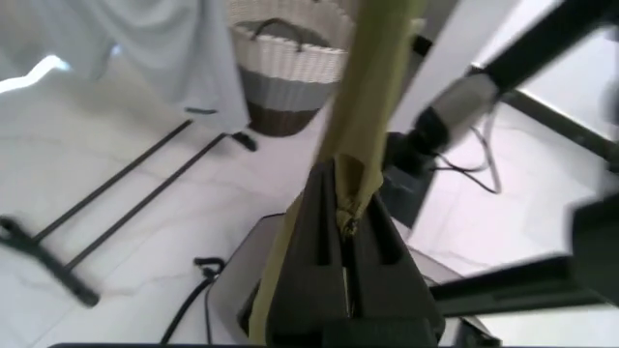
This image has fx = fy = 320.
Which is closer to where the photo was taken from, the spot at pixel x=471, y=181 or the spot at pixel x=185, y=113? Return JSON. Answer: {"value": "spot at pixel x=185, y=113"}
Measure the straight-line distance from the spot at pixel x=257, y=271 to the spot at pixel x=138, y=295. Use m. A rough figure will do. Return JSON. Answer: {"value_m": 0.43}
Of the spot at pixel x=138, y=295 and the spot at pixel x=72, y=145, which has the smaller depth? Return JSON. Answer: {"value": "spot at pixel x=138, y=295"}
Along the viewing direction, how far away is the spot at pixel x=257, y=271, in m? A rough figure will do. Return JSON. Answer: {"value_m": 0.79}
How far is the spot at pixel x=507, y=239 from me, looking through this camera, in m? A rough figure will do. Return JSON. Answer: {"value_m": 1.25}
